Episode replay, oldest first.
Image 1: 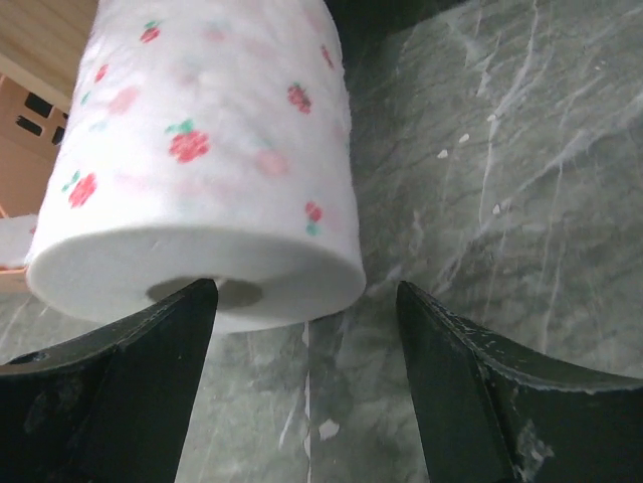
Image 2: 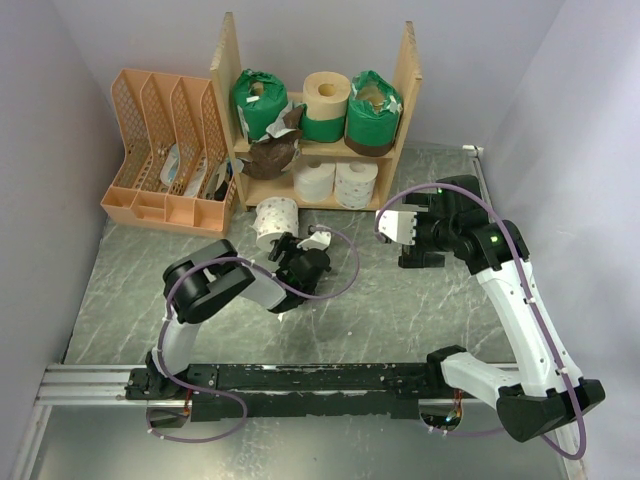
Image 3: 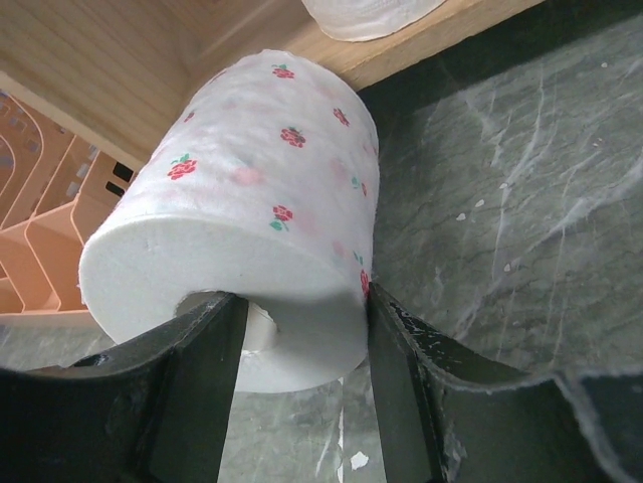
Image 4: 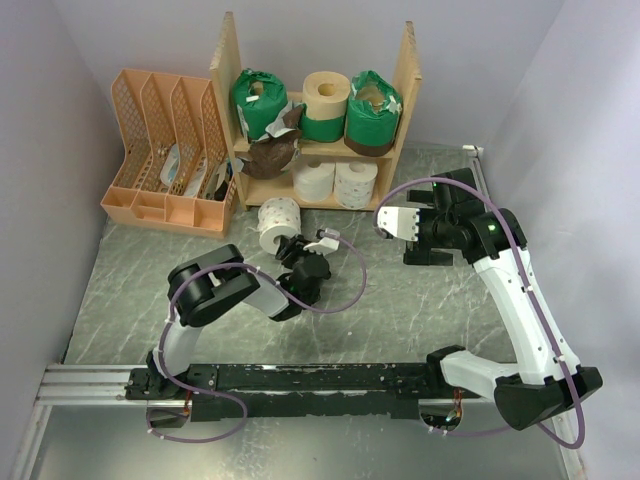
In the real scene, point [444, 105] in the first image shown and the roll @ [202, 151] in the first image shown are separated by 12 cm, point to point.
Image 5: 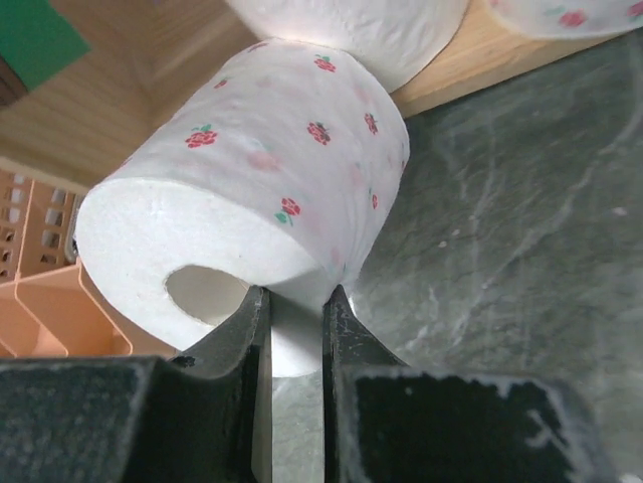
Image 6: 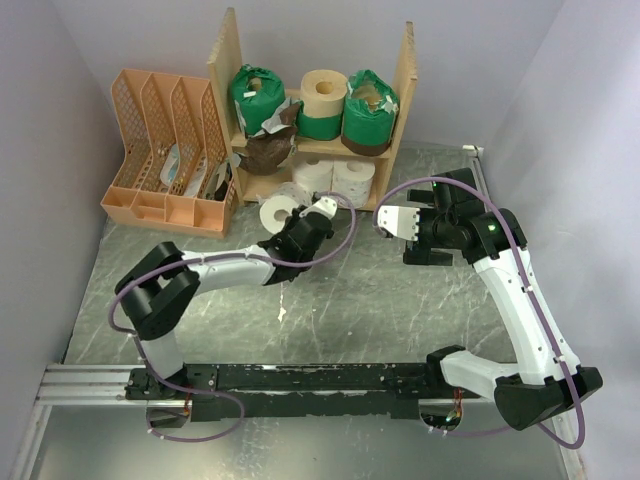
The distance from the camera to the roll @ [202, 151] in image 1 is 10 cm.
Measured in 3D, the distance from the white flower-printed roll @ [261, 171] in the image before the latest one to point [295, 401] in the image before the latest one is 20 cm.
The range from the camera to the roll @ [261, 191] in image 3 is 12 cm.
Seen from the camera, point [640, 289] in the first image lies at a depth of 12 cm.
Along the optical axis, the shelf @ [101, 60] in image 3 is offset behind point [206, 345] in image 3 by 15 cm.
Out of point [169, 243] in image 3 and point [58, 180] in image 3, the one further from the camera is point [58, 180] in image 3.
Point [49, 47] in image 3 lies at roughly 22 cm from the camera.
